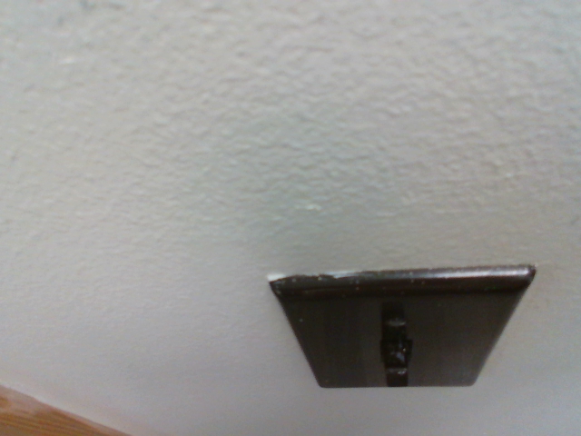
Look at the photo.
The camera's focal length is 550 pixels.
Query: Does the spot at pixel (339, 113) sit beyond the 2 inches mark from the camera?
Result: yes
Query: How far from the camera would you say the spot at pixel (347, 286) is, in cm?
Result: ~14.4 centimeters
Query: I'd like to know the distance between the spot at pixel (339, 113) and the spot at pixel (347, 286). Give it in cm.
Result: ~6.3 centimeters
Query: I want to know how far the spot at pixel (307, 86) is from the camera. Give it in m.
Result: ~0.088 meters
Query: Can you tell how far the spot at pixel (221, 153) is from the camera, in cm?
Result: ~10.3 centimeters
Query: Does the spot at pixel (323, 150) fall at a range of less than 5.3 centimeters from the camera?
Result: no
